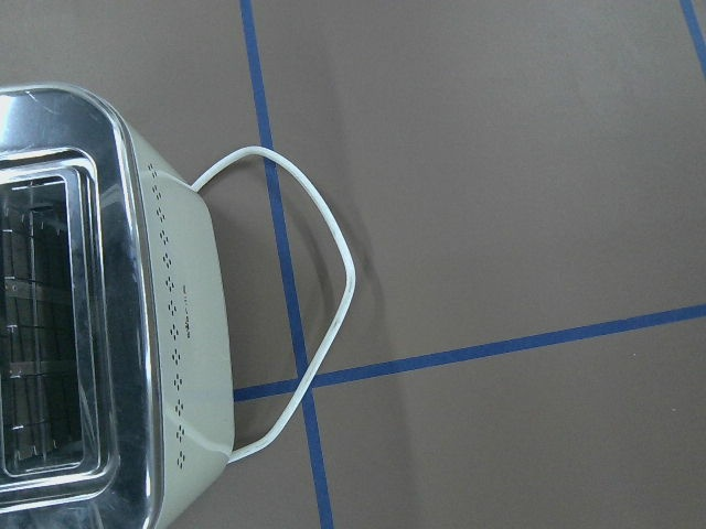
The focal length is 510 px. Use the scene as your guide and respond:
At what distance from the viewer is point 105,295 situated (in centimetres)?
24.7

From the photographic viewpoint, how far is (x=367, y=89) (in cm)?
45.7

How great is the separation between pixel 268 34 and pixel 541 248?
1.013 feet

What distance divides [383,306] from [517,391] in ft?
0.422

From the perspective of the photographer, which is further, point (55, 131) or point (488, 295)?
point (488, 295)

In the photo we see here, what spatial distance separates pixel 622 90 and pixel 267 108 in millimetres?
316

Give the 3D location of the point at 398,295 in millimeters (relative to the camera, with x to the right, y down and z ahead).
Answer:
(38, 25, 429)

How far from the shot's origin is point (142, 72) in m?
0.461

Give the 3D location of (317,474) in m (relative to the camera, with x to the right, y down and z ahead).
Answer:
(-0.029, 0.165, 0.407)

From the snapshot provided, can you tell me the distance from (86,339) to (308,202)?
236 mm

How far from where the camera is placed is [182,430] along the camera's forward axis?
27.4cm

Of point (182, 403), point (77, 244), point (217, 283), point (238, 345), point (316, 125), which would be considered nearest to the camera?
point (77, 244)

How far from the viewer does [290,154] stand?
17.65 inches

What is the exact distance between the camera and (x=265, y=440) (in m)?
0.402

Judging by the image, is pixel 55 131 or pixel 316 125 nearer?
pixel 55 131

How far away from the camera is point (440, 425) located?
1.352 ft

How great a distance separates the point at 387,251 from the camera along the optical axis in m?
0.434
